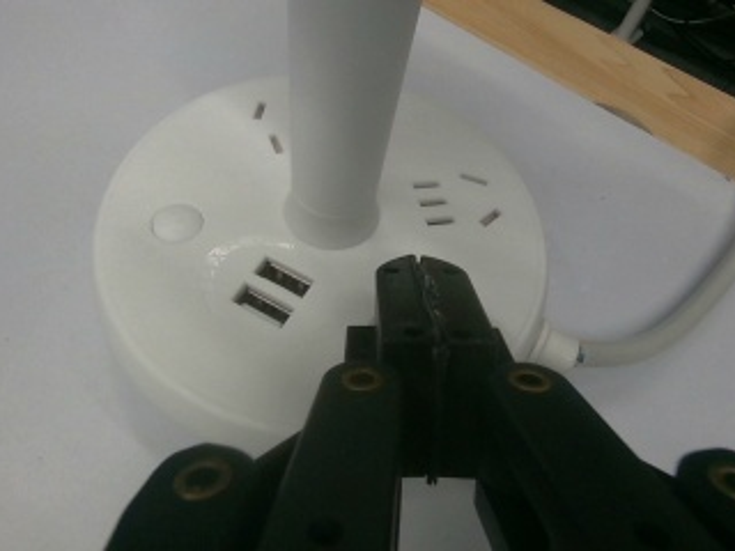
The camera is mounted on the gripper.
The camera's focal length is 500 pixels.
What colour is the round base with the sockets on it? White
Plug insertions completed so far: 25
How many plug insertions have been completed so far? 25 plug insertions have been completed so far.
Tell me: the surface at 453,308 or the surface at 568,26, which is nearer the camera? the surface at 453,308
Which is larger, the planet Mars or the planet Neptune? Neptune is larger than Mars.
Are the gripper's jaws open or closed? The gripper's jaws are closed.
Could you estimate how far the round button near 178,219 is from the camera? roughly 123 mm
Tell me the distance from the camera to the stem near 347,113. roughly 93 mm
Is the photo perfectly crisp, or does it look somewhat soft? The photo looks somewhat soft and slightly grainy.
